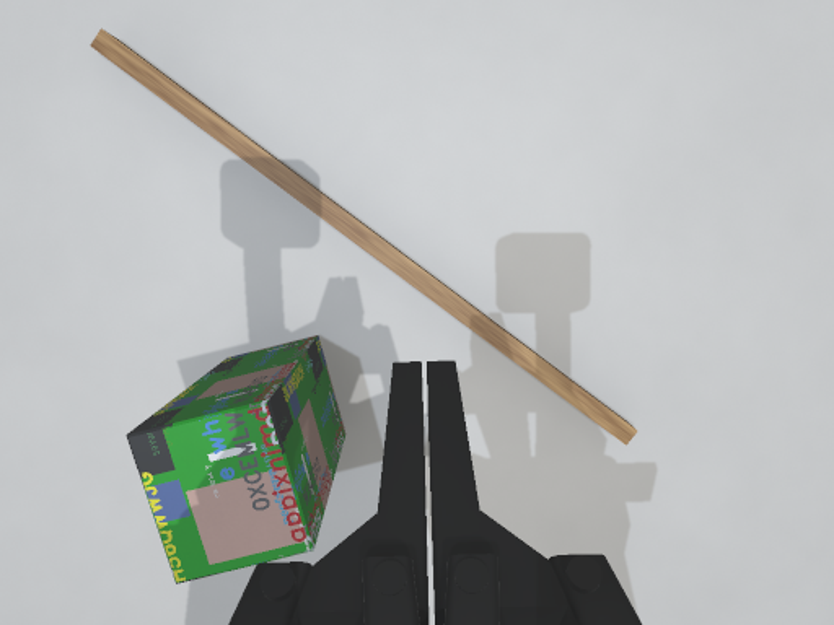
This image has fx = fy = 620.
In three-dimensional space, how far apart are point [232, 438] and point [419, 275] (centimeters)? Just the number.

11

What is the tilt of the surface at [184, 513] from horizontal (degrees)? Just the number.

0

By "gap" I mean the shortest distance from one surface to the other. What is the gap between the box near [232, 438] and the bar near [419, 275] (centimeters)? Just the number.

4

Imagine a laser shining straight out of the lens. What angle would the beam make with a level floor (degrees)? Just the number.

82

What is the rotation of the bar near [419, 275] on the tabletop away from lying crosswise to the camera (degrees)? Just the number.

37

